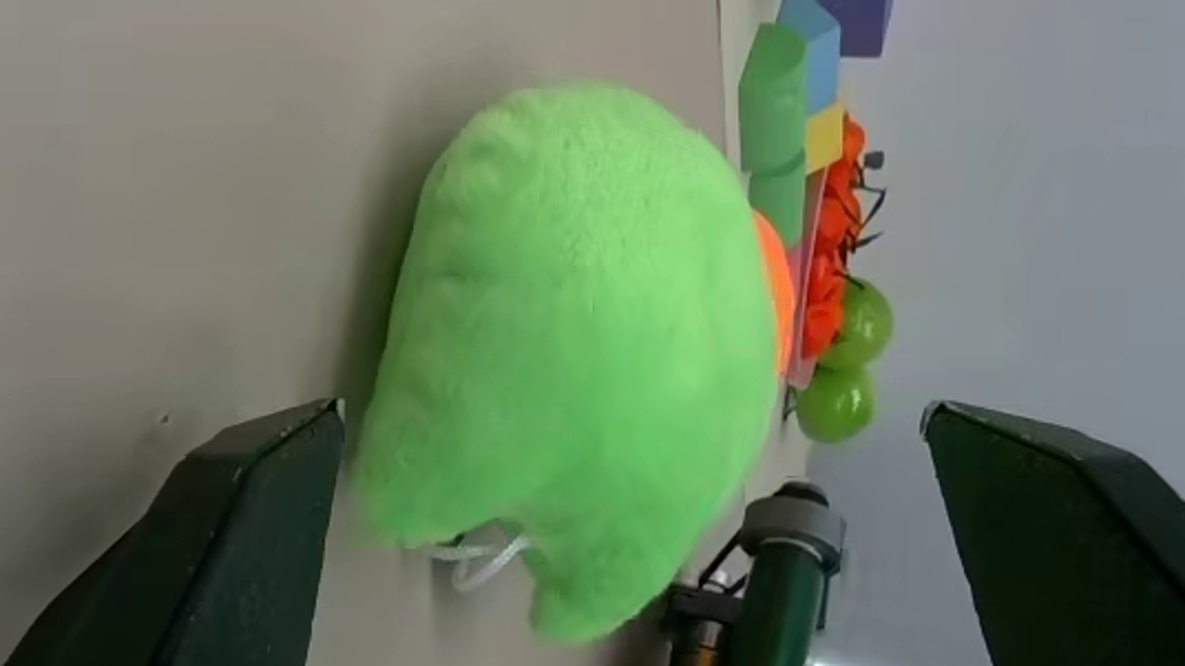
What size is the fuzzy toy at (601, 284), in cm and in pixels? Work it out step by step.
Real size ~ 8.4 cm
Endpoints: (527, 565), (650, 101)
Apparent size = sqrt((650 - 527)**2 + (565 - 101)**2) = 480 px
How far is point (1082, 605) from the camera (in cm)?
7.5
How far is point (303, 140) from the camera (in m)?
0.12
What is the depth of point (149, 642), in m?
0.06
